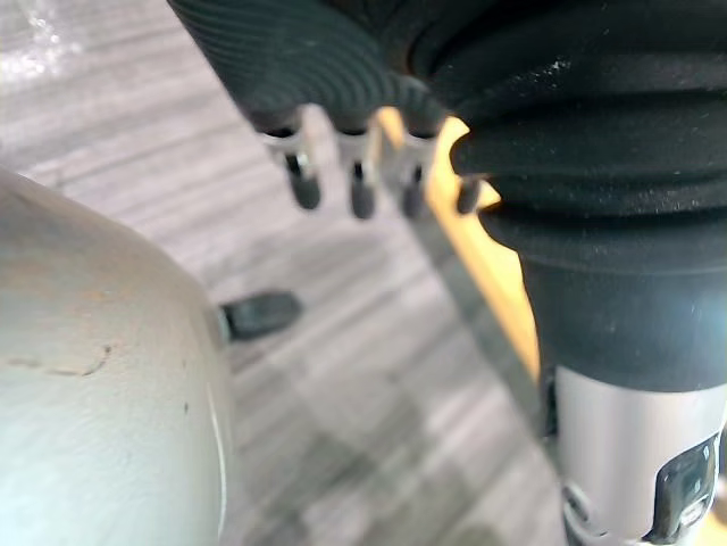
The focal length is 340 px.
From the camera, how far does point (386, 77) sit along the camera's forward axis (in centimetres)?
9.1

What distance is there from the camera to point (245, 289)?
516 mm

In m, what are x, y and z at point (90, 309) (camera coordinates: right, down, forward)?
(-0.104, 0.009, 0.125)

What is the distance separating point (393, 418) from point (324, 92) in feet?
1.740

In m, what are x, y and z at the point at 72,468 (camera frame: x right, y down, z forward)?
(-0.092, 0.055, 0.103)

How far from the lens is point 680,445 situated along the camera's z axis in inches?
2.73

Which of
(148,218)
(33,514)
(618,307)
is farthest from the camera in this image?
(148,218)

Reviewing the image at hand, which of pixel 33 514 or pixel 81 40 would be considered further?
pixel 81 40

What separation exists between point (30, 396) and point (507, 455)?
2.199ft

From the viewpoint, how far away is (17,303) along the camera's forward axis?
0.106 m

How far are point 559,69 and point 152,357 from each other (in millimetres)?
162

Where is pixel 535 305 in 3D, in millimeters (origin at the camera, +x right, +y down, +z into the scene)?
(36, 4, 76)

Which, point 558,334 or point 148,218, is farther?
point 148,218

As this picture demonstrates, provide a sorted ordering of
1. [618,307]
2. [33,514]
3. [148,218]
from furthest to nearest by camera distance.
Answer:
[148,218], [33,514], [618,307]

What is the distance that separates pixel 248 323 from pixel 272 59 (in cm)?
45.6

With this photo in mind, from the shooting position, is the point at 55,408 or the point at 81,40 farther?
the point at 81,40

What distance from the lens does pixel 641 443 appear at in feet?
0.235

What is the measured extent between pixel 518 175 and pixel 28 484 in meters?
0.146

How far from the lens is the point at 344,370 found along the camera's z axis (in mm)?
541

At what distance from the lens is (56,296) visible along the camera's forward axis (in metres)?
0.116

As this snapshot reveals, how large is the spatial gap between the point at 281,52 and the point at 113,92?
0.613 metres

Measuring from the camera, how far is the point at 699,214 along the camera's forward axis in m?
0.048

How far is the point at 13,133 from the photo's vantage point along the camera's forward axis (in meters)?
0.454
